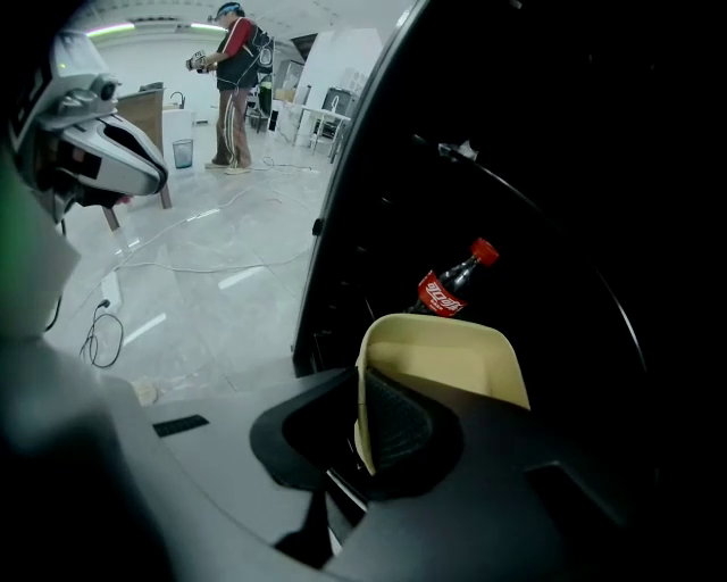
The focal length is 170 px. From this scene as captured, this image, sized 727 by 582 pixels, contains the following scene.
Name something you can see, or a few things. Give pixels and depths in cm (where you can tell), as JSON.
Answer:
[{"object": "yellow container", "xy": [454, 365]}, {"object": "bottle", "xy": [454, 284], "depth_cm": 17.2}]

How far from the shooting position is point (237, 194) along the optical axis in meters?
1.037

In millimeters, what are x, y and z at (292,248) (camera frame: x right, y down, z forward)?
(-410, -228, 909)

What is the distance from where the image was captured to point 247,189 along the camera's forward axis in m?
1.121

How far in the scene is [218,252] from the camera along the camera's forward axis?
0.694 meters

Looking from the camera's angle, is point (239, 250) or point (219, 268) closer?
point (219, 268)

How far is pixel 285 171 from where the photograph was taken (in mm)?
1599

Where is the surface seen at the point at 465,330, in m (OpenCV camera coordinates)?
(0.086, 0.036, 0.135)

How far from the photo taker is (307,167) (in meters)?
1.877

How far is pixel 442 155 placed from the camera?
0.425ft

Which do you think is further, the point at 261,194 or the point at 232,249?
the point at 261,194

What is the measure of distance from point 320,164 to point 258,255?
2140 mm

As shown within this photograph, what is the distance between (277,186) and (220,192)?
1.610ft

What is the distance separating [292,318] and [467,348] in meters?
0.654

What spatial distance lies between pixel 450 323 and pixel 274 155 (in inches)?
112.75

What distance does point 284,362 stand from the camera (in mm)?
549

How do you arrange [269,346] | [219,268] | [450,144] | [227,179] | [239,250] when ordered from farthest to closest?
[227,179] → [239,250] → [219,268] → [269,346] → [450,144]

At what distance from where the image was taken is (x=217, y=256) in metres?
0.680
